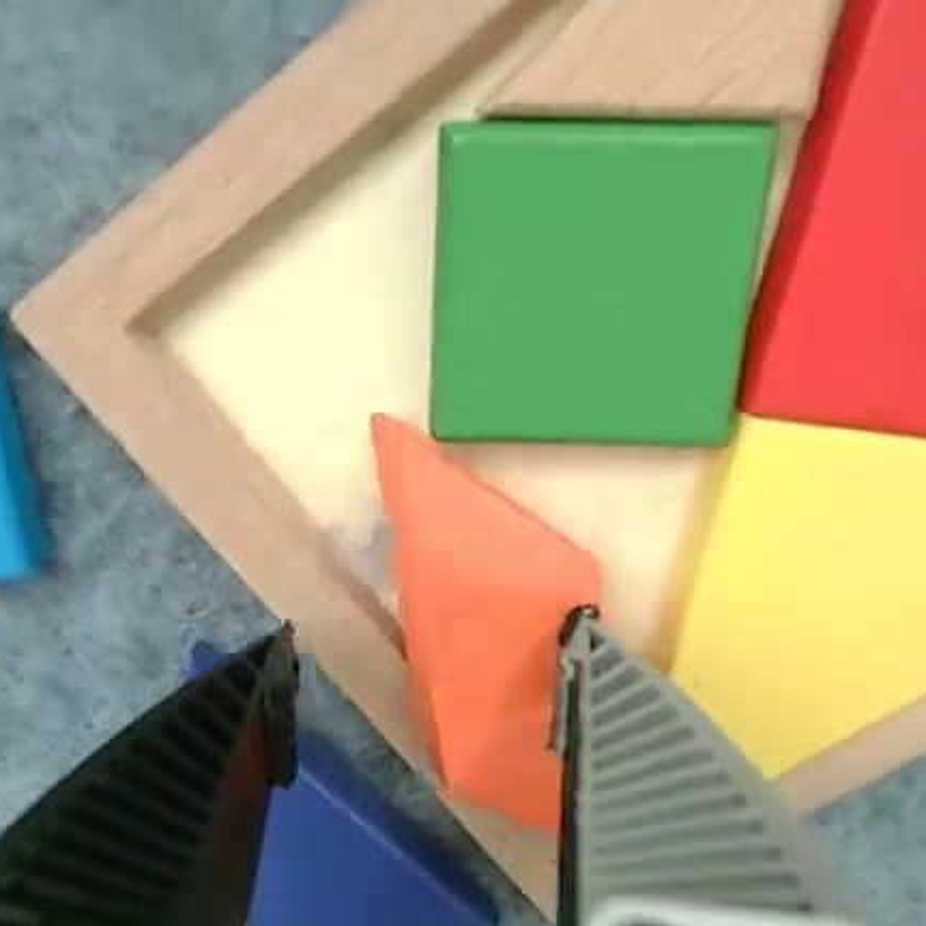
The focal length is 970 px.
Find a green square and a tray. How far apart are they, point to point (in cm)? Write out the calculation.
Green square: at (606, 278), depth ≈ 10.6 cm
Tray: at (246, 190), depth ≈ 10.5 cm
Gap across the image ≈ 4.0 cm
Depth gap = 10.6 - 10.5 = 0.1 cm
Distance = sqrt(gap across the image^2 + depth gap^2) = sqrt(4.0^2 + 0.1^2) = 4.0 cm
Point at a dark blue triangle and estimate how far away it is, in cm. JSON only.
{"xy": [353, 858], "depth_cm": 14.1}
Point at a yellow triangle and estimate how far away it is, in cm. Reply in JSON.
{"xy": [866, 583], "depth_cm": 12.2}
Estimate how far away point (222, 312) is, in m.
0.12
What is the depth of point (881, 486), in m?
0.12
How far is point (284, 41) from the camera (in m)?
0.11
